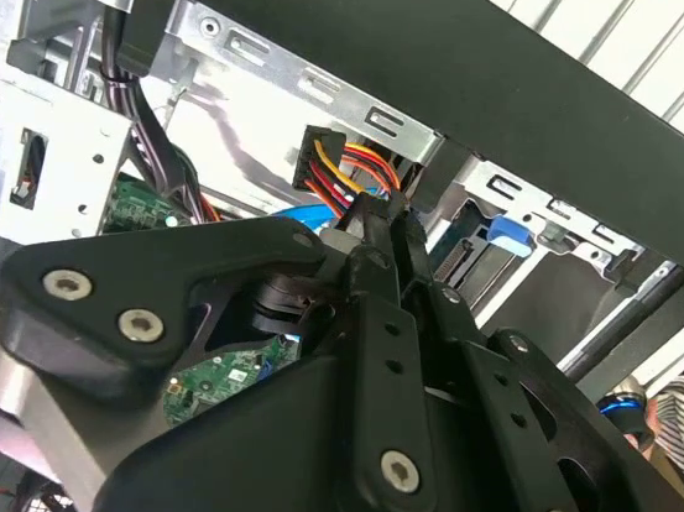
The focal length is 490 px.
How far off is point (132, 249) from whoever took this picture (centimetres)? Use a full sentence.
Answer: The camera sees point (132, 249) at a depth of 8cm.
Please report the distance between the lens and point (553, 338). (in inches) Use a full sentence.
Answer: The depth of point (553, 338) is 9in.
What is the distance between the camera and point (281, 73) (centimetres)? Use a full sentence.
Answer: Measured from the camera, point (281, 73) is 14cm away.
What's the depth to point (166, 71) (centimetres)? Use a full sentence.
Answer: Point (166, 71) sits 24cm from the camera.
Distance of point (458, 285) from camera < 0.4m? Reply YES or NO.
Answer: YES
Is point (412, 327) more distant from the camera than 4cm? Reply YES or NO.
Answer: YES
